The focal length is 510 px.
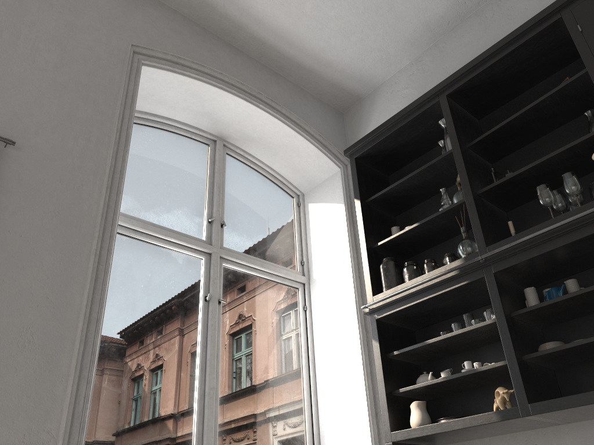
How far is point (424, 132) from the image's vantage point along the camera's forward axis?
11.7 feet

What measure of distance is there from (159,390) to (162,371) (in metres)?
0.11

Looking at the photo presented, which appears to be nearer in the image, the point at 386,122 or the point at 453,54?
the point at 386,122

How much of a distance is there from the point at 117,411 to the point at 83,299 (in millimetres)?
776

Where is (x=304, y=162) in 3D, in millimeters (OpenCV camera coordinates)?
(61, -545, 4345)

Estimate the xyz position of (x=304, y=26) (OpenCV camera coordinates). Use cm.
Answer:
(6, -152, 392)

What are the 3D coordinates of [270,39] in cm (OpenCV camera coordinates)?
(-21, -146, 400)

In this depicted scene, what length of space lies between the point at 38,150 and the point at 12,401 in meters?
1.19

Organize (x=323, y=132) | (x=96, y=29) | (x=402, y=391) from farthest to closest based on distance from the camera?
(x=323, y=132) → (x=96, y=29) → (x=402, y=391)

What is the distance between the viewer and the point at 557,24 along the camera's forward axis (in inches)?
112

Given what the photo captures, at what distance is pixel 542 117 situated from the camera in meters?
2.94

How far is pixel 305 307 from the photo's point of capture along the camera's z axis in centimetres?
402

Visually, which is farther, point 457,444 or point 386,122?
point 386,122

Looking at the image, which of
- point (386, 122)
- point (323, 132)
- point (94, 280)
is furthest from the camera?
point (323, 132)

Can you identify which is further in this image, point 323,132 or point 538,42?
point 323,132

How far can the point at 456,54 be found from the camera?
3879mm

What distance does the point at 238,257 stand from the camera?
3.76 meters

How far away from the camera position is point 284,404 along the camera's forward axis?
354 centimetres

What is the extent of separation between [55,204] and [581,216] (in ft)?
8.05

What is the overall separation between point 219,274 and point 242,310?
301 millimetres

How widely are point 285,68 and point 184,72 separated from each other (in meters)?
1.05

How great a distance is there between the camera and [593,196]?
8.54 feet

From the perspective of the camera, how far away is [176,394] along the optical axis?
9.98ft
